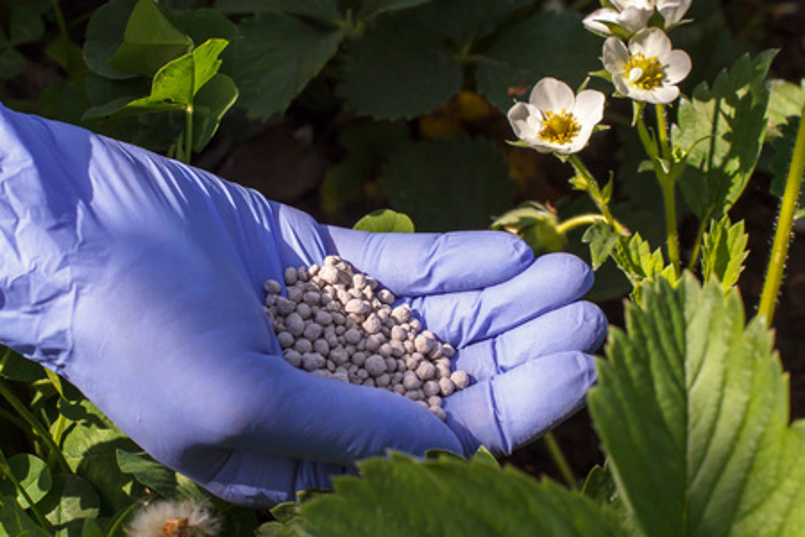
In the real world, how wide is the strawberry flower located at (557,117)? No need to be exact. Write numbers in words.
three centimetres
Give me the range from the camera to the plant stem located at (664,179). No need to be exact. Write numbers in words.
thirty-eight centimetres
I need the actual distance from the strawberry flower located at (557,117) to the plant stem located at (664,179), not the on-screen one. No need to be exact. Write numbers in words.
four centimetres
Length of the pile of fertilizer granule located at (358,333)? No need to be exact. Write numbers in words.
seven centimetres
